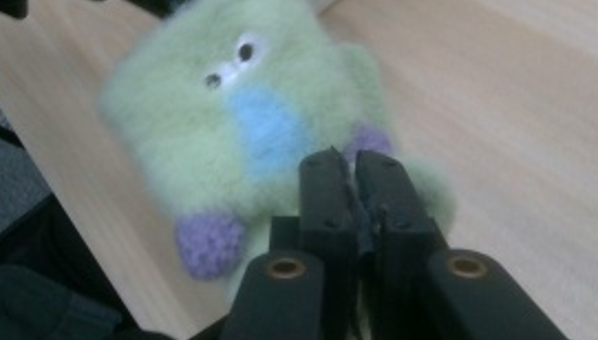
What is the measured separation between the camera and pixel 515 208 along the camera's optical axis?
160mm

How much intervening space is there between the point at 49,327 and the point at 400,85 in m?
0.23

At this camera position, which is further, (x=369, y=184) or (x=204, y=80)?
(x=204, y=80)

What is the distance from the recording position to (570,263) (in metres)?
0.15

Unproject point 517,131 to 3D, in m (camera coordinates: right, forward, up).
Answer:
(0.079, 0.173, 0.014)

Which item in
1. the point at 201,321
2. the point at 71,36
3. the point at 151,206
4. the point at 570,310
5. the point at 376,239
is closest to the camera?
the point at 376,239

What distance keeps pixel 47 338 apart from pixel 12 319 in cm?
3.0

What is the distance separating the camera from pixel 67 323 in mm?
273

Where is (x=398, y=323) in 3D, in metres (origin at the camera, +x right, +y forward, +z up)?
(0.016, 0.077, -0.025)

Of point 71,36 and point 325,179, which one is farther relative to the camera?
point 71,36

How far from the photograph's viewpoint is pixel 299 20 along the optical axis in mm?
127

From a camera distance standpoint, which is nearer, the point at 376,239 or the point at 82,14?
the point at 376,239

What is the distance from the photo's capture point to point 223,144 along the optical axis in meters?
0.11

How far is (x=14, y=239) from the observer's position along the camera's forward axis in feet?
1.43

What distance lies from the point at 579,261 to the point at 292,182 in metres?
0.10

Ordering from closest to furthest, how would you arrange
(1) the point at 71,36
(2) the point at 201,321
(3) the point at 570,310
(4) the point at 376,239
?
(4) the point at 376,239 → (3) the point at 570,310 → (2) the point at 201,321 → (1) the point at 71,36

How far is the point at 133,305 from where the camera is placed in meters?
0.18

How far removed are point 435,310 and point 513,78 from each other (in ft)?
0.47

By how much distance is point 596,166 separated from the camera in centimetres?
15.9

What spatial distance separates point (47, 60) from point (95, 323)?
14.9cm

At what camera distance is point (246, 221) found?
98mm

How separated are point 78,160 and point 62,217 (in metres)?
0.11

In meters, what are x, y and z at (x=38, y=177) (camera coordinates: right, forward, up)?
(-0.585, 1.074, -0.017)
